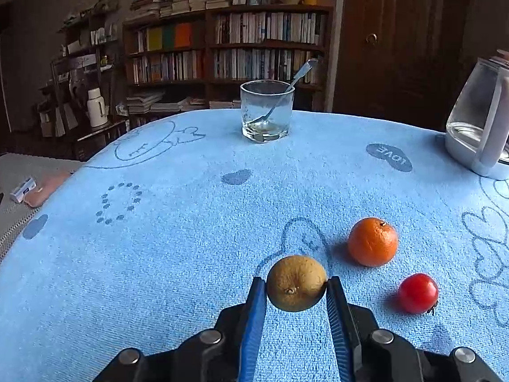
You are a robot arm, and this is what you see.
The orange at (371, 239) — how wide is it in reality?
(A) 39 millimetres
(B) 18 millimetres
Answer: (A)
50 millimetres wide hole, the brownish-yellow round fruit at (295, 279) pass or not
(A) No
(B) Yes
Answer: (B)
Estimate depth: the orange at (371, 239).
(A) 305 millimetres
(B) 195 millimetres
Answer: (B)
